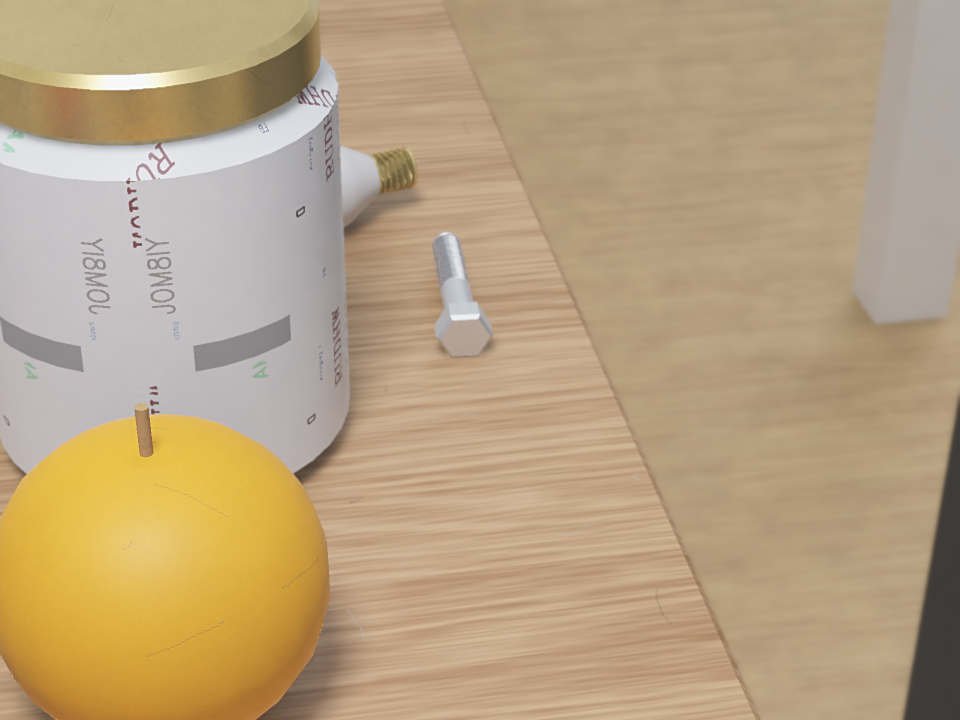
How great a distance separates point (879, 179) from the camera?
84.17 inches

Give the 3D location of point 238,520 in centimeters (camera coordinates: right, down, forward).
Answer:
(-4.3, 2.8, 33.4)

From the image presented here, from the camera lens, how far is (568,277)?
2286 millimetres

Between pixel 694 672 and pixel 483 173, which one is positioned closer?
pixel 694 672

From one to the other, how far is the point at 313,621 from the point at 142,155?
98 mm

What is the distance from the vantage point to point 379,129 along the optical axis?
1.917 feet

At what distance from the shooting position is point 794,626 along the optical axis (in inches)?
69.06

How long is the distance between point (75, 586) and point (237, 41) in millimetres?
116

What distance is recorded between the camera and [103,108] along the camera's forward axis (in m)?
0.365

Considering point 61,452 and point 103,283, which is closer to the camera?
point 61,452

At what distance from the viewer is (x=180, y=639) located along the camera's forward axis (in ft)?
1.071

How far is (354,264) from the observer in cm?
51.5

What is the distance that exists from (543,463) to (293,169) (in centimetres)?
9.7

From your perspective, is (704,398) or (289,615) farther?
(704,398)

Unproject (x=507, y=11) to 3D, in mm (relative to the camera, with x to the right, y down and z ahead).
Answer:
(43, -549, 2977)

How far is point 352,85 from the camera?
2.005 feet

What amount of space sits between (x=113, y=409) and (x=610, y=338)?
5.862 feet
